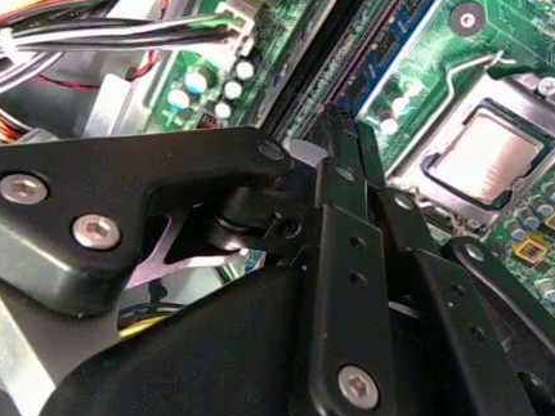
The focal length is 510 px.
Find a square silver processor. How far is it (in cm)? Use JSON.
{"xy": [470, 156], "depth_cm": 19.2}
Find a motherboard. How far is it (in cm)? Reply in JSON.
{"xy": [526, 56], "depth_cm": 17.6}
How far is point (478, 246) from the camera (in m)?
0.13
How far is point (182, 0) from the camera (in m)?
0.18
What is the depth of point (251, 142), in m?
0.12
